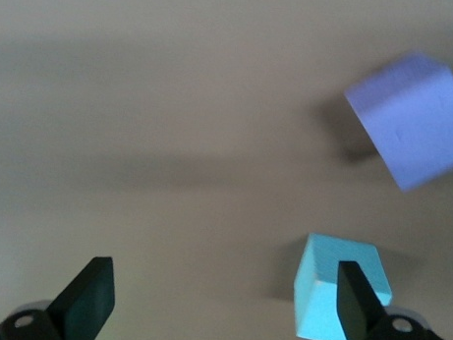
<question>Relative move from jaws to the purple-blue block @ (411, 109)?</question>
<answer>right by 10.5 centimeters, up by 7.2 centimeters, forward by 6.5 centimeters</answer>
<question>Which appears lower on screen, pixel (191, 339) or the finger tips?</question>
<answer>pixel (191, 339)</answer>
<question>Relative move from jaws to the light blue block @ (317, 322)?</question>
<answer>right by 6.3 centimeters, down by 9.5 centimeters, forward by 12.3 centimeters</answer>
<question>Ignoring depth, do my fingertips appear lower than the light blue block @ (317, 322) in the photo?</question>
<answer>no</answer>
